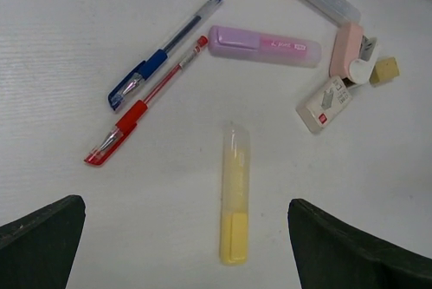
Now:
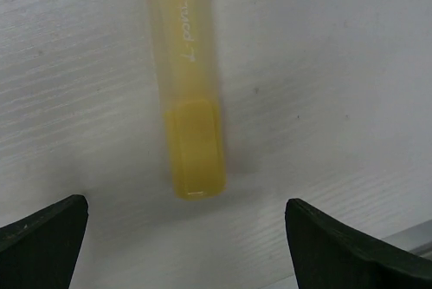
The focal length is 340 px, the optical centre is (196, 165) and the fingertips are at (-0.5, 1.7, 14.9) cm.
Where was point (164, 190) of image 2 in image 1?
[215, 259]
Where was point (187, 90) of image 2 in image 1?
[237, 208]
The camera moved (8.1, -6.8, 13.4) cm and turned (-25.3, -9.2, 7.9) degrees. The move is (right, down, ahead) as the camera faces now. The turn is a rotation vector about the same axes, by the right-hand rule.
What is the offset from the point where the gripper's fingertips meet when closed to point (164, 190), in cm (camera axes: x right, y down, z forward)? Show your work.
Match in image 1: (215, 259)
Lens distortion: small
Corrected for the turn = (215, 259) rotated by (25.3, 9.2, -7.9) degrees = (273, 99)
Shift in x = 273 - 164 = 109 px
Pixels from centre = 273 - 196 = 77 px
Depth = (focal length * move right - pixels from centre * move ahead) / shift = (340 * 8.1 - 77 * 13.4) / 109 = (2754 - 1031.8) / 109 = 1722.2 / 109 = 15.8 cm
Right of the camera = (x - centre x) * depth / focal length = (164 - 196) * 15.8 / 340 = -1.5 cm
Down from the camera = (y - centre y) * depth / focal length = (190 - 165) * 15.8 / 340 = 1.2 cm
Offset = (right, down, depth) - fingertips = (-1.5, 1.2, 15.8) - (-0.5, 1.7, 14.9) = (-1.0, -0.5, 0.9) cm
Between the fingers? maybe
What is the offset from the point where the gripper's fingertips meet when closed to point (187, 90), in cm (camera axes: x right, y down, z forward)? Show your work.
Match in image 1: (237, 208)
Lens distortion: small
Corrected for the turn = (237, 208) rotated by (25.3, 9.2, -7.9) degrees = (293, 42)
Shift in x = 293 - 187 = 106 px
Pixels from centre = 293 - 196 = 97 px
Depth = (focal length * move right - pixels from centre * move ahead) / shift = (340 * 8.1 - 97 * 13.4) / 106 = (2754 - 1299.8) / 106 = 1454.2 / 106 = 13.7 cm
Right of the camera = (x - centre x) * depth / focal length = (187 - 196) * 13.7 / 340 = -0.4 cm
Down from the camera = (y - centre y) * depth / focal length = (90 - 165) * 13.7 / 340 = -3.0 cm
Offset = (right, down, depth) - fingertips = (-0.4, -3.0, 13.7) - (-0.5, 1.7, 14.9) = (0.1, -4.7, -1.2) cm
Between the fingers? no
